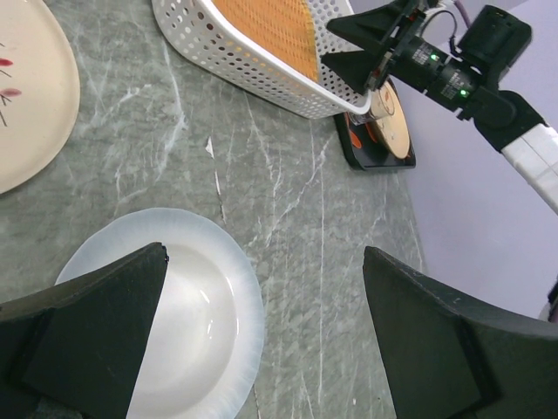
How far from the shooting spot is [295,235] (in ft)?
1.478

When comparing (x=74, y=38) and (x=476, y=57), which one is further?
(x=476, y=57)

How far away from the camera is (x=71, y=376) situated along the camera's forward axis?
82 mm

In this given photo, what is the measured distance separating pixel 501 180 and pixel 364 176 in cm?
33.8

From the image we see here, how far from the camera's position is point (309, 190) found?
0.498 m

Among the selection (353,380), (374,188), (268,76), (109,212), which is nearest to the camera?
(109,212)

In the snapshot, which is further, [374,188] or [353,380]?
[374,188]

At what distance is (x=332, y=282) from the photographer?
491mm

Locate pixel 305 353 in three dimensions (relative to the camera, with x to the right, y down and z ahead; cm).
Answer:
(3.4, 17.2, 41.2)

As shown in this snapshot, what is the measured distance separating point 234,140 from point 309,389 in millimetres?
309

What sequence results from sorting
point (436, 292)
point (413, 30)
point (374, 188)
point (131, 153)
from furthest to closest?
point (374, 188)
point (413, 30)
point (131, 153)
point (436, 292)

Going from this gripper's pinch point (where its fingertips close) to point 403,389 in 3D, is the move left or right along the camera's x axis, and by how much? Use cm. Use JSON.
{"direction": "right", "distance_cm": 4.3}

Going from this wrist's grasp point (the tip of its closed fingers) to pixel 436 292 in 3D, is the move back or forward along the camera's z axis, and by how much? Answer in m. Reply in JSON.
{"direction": "back", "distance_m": 0.058}

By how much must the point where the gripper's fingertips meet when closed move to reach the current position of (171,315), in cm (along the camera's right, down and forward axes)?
(-8.3, 6.9, 13.5)

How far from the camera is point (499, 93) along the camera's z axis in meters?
0.411

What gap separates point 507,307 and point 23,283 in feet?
2.875

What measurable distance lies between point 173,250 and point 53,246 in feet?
0.278

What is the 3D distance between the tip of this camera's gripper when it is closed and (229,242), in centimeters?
17.0

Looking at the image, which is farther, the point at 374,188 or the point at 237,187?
the point at 374,188

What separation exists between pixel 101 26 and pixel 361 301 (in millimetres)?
485

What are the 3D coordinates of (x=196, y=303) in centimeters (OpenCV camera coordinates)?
(-7.2, 8.1, 30.3)

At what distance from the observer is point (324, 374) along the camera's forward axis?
42.9 cm

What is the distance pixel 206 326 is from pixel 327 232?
0.258 meters

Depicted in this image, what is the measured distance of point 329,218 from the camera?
0.523 metres

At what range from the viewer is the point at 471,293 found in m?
0.795

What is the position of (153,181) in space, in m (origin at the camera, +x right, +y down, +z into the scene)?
(-0.114, -0.028, 0.311)

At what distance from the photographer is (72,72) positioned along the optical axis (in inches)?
10.42
